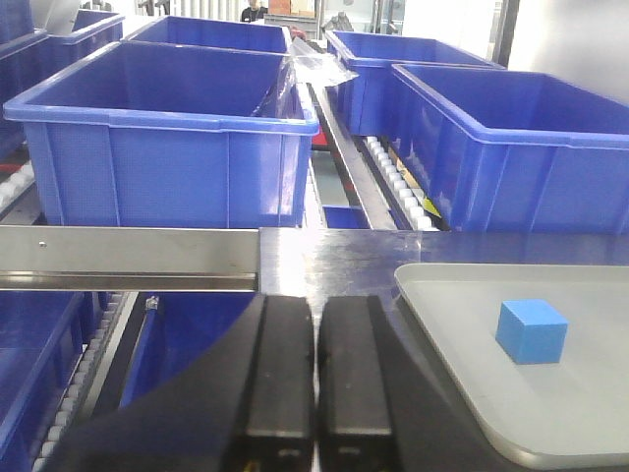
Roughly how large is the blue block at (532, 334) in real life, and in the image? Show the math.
Real size ~ 5.0 cm
Edge pixels: (532, 299), (532, 364)
Size in the image = 364 - 299 = 65 px
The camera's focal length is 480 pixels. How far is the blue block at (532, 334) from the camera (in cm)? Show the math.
Depth = focal length * real size / size in the image = 480 * 5.0 / 65 = 36.9 cm
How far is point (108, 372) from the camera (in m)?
1.21
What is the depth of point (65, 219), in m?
0.60
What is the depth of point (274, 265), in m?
0.51
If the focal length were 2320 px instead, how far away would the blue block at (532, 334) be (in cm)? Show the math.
Depth = focal length * real size / size in the image = 2320 * 5.0 / 65 = 178.5 cm
